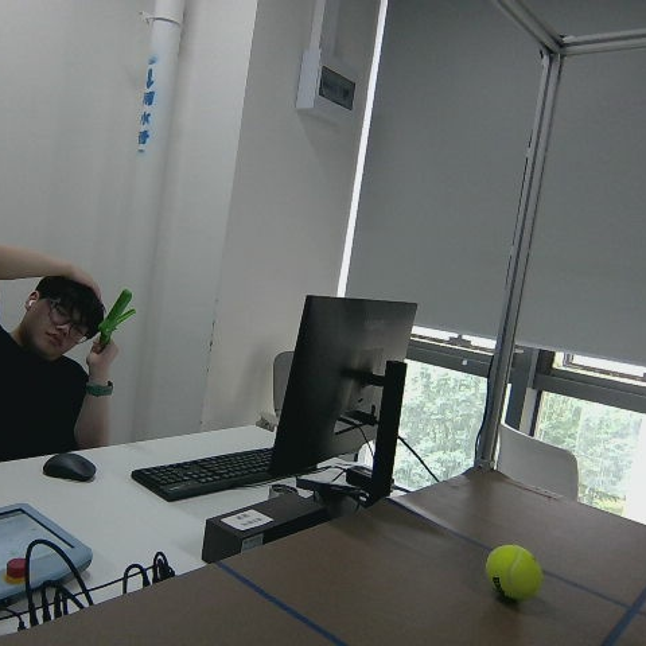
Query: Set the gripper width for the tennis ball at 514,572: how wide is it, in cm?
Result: I'd say 6.2 centimetres.
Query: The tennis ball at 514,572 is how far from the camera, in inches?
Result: Depth: 31.3 inches.
